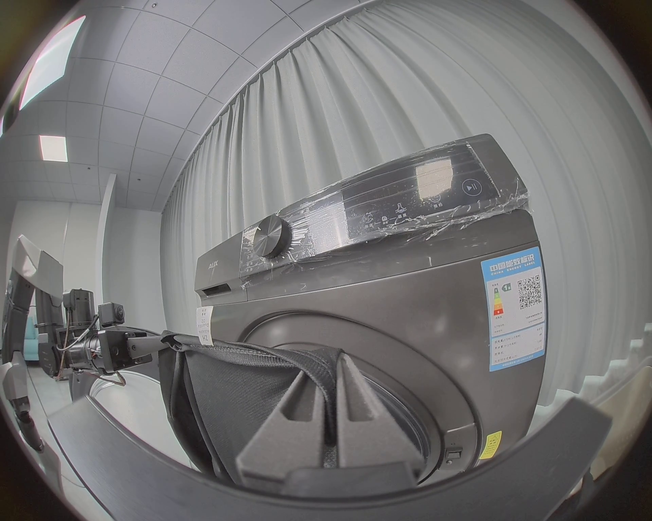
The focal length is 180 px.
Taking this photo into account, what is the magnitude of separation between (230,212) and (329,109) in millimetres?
970

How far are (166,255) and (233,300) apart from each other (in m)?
3.470

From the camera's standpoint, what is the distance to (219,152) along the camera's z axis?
4.892ft

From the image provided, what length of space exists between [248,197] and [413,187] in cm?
118.2

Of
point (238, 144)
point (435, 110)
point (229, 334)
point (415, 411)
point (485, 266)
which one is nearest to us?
point (485, 266)

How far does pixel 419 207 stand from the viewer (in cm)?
14.7

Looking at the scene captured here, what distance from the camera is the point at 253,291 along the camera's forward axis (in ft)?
0.851

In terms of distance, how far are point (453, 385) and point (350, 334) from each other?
5.02 inches

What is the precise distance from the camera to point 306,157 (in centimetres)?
88.4

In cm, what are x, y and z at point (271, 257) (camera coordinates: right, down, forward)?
(-7.3, -0.3, 22.9)

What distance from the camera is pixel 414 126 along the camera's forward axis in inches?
23.01

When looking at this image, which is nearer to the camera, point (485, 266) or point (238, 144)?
point (485, 266)

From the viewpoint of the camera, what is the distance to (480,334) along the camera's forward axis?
4.84 inches

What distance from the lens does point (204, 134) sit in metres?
1.841

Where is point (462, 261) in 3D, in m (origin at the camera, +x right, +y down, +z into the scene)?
(0.121, 0.002, 0.134)

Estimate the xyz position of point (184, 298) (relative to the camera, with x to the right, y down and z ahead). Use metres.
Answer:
(-1.741, 0.474, 1.794)

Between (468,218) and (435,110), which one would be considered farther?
(435,110)

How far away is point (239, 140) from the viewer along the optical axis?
130.4cm

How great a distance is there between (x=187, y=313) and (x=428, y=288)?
2.447 metres

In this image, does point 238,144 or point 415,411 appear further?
point 238,144

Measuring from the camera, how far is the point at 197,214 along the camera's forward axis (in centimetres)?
163.7

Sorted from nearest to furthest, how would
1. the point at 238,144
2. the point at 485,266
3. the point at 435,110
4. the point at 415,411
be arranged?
the point at 485,266, the point at 415,411, the point at 435,110, the point at 238,144

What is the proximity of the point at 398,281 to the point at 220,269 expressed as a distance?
30.2cm
